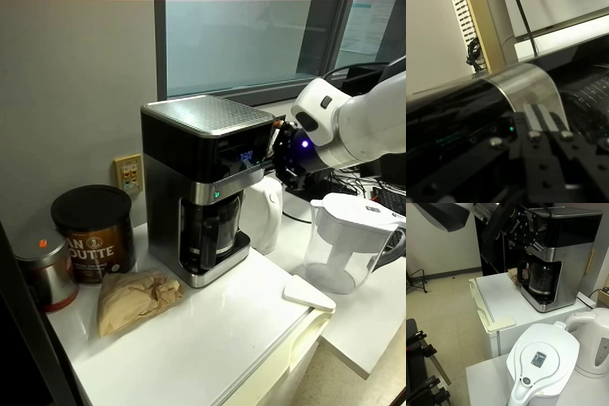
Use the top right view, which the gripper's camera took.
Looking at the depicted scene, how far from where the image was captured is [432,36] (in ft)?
2.07

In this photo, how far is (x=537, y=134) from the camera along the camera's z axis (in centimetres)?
13.1

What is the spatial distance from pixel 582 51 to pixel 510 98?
0.19 meters

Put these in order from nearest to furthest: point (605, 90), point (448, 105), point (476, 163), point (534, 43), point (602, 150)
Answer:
point (476, 163) → point (602, 150) → point (448, 105) → point (605, 90) → point (534, 43)

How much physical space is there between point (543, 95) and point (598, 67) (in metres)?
0.17

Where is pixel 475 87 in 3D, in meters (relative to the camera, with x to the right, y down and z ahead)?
(-0.021, -0.010, 0.177)

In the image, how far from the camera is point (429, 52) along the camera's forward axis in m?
0.62

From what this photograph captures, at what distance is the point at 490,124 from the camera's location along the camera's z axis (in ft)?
0.54

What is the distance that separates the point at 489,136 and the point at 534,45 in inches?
14.94

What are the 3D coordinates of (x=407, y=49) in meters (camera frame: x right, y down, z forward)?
(-0.227, -0.117, 0.591)

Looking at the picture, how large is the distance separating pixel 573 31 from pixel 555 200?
0.41 metres

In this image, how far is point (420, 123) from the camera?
0.477 ft

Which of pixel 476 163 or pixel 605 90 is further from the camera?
pixel 605 90

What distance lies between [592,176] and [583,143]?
0.03 meters

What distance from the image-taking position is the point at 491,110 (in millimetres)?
169

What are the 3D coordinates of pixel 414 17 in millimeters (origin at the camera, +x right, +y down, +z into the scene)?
(-215, -194, 607)

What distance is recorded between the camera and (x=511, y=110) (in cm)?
17.5

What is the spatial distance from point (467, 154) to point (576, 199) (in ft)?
0.15

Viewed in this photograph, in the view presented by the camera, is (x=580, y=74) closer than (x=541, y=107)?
No

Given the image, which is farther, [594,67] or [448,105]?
[594,67]

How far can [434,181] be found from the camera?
0.306 feet

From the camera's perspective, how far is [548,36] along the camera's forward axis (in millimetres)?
491

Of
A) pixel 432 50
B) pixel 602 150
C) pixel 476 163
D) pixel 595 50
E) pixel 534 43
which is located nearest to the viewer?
pixel 476 163
